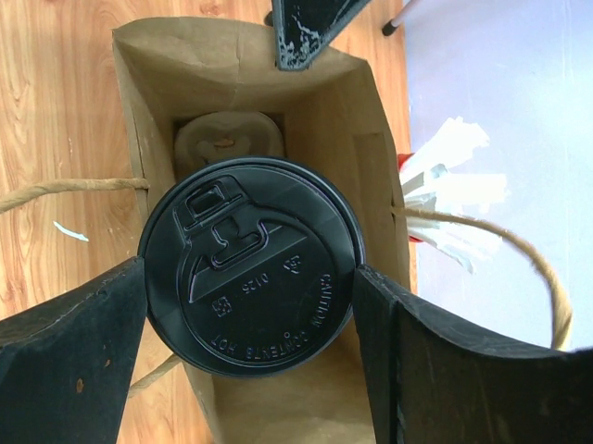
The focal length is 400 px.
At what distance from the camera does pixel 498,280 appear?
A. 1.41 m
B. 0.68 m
B. 0.68 m
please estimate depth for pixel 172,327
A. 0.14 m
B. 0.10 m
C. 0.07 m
A. 0.14 m
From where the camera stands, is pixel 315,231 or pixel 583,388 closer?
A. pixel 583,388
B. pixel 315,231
A. pixel 583,388
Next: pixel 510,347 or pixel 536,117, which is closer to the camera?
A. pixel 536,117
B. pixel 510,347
B. pixel 510,347
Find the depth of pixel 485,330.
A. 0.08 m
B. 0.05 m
A. 0.08 m
